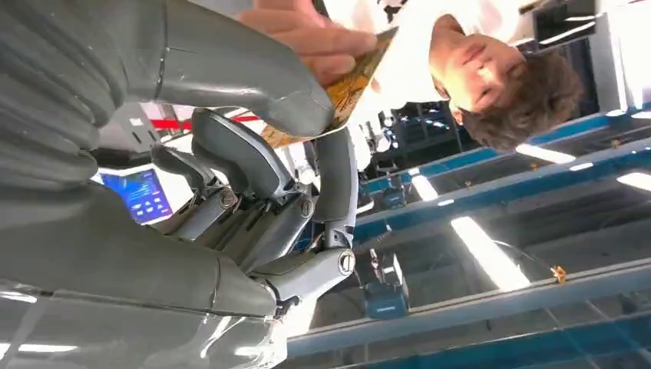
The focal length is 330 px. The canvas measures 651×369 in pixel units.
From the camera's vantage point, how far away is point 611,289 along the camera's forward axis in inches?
79.07

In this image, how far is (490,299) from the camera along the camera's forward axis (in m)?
2.148

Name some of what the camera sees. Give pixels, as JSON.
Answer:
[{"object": "yellow patterned card", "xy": [349, 84]}]

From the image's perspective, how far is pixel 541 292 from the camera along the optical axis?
2079 mm

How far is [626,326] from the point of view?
1.787m

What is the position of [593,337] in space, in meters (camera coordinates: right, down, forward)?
(1.467, 0.824, 1.803)

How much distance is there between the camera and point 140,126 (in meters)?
1.290

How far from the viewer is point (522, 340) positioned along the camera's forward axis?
6.080 ft

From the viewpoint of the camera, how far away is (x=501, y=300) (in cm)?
212.8

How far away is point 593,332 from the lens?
1.807 meters
